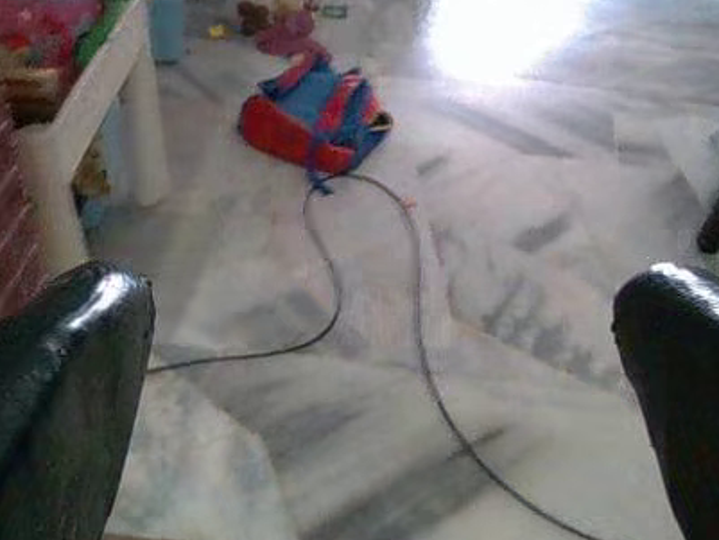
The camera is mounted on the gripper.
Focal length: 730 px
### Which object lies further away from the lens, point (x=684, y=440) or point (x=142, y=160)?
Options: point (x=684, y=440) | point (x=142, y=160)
point (x=142, y=160)

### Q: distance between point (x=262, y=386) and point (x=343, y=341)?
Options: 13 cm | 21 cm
13 cm

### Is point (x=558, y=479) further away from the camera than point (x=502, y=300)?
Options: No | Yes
No

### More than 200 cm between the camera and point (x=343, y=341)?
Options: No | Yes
No

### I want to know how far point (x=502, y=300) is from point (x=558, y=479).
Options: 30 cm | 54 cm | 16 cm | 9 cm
30 cm

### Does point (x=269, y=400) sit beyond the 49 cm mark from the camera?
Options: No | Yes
Yes

